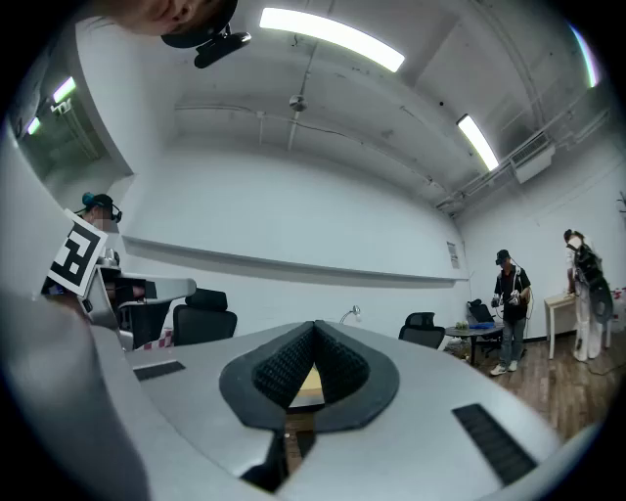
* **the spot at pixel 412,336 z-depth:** 1191 mm
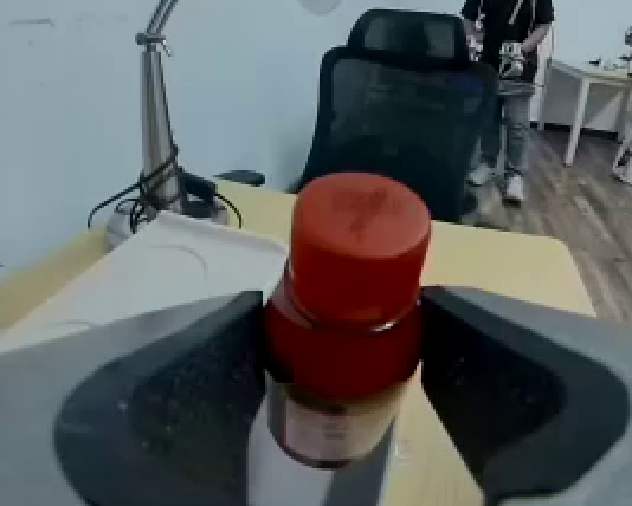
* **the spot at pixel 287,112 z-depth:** 1412 mm
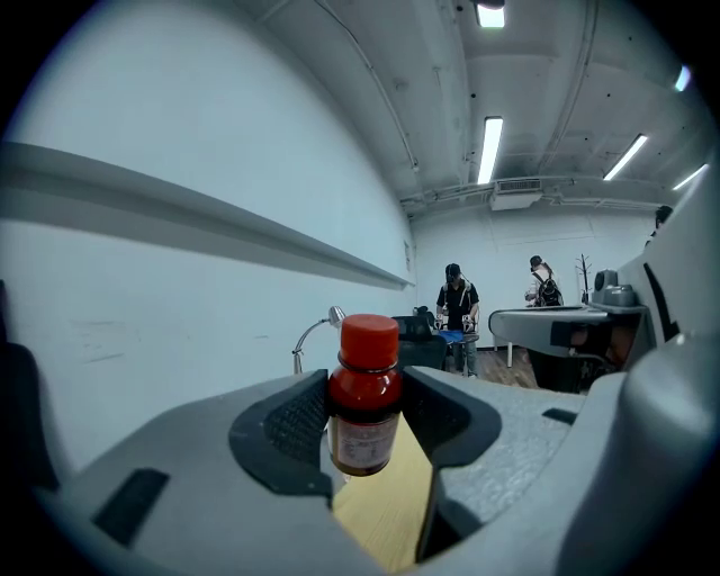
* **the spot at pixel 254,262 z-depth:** 724 mm
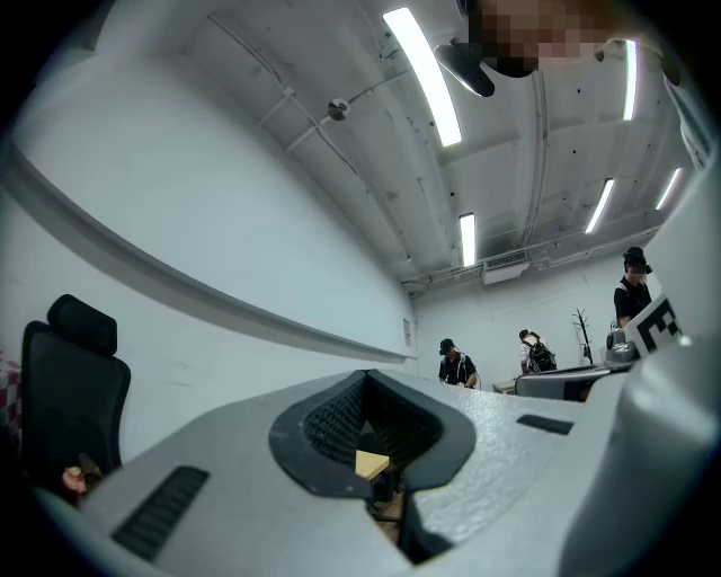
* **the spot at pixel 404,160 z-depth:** 1793 mm
